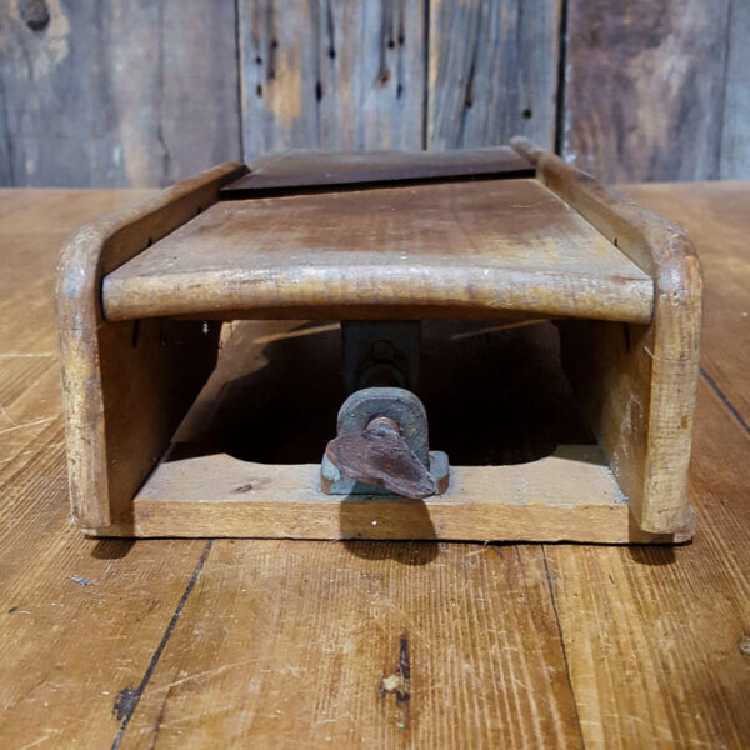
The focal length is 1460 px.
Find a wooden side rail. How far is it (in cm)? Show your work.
Pixel: (636, 356)
Edge pixels: (595, 180), (666, 533)
Apparent span = √((666 − 595)² + (533 − 180)²) = 360 px
Real span ≈ 8.3 cm
Depth = focal length × real span / apparent span = 1460 × 8.3 / 360 = 33.7 cm
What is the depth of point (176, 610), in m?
0.329
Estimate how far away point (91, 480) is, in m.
0.340
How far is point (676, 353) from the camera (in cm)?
32.5
